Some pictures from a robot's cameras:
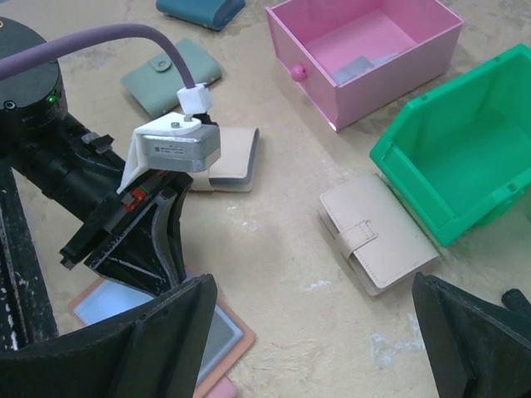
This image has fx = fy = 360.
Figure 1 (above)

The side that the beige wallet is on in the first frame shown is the right.
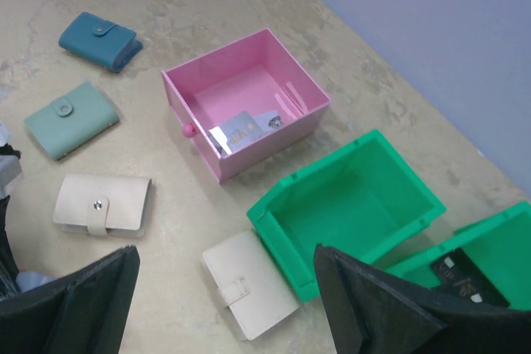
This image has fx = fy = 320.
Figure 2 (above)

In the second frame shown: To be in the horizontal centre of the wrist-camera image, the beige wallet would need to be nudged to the right.
